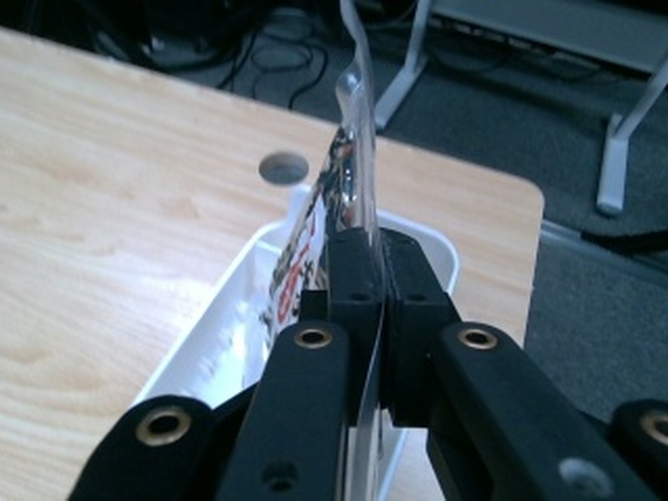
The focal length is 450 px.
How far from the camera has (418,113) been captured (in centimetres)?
152.3

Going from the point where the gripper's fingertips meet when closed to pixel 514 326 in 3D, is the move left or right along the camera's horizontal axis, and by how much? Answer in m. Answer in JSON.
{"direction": "right", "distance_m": 0.136}

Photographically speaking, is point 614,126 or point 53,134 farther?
point 614,126

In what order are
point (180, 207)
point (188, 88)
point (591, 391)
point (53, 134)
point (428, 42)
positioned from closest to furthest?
point (180, 207), point (53, 134), point (188, 88), point (591, 391), point (428, 42)

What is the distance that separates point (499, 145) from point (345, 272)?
1.50 m

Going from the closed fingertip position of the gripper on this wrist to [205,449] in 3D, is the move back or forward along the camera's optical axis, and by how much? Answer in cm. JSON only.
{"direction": "back", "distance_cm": 5.7}

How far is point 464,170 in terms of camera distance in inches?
18.30

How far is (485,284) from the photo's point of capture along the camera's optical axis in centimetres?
38.5

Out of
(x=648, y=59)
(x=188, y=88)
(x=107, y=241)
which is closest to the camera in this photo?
(x=107, y=241)

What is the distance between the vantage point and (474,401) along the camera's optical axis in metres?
0.06

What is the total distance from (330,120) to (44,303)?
1240 mm

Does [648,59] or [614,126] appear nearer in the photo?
[648,59]

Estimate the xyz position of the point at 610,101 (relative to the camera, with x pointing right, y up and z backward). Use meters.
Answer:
(0.997, 0.538, -1.637)

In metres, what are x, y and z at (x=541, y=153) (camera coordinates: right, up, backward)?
(0.660, 0.309, -1.445)

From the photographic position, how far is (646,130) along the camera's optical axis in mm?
1540

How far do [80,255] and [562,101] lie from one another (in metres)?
1.70

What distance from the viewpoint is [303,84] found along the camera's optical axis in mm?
1583

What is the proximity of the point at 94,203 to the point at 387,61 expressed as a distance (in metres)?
1.51

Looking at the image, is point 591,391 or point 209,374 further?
point 591,391

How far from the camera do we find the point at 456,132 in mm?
1481

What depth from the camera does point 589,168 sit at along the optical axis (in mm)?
1413

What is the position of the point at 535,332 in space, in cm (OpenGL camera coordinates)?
(46.4, -19.0, -104.7)

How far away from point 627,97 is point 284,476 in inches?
79.71

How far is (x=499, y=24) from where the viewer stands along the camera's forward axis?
1426 mm

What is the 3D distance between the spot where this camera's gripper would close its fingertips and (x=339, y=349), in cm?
4.3

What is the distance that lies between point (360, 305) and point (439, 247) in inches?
10.39

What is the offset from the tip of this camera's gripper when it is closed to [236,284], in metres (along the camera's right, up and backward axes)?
(-0.077, -0.016, -0.211)
